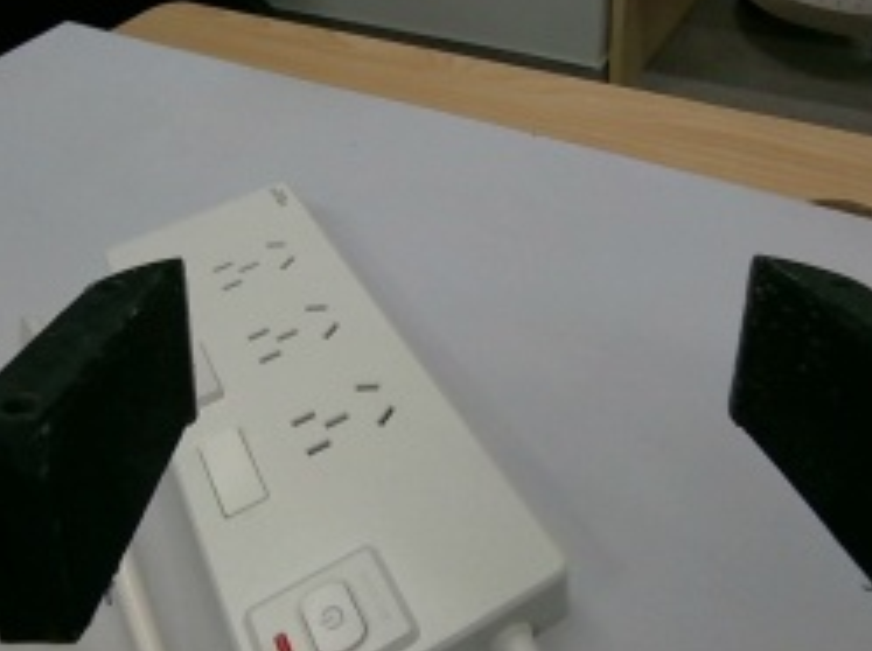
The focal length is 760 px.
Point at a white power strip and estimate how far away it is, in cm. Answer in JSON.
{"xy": [379, 554], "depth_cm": 20.5}
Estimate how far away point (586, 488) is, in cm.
23.9
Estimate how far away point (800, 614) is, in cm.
20.3
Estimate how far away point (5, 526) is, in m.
0.066
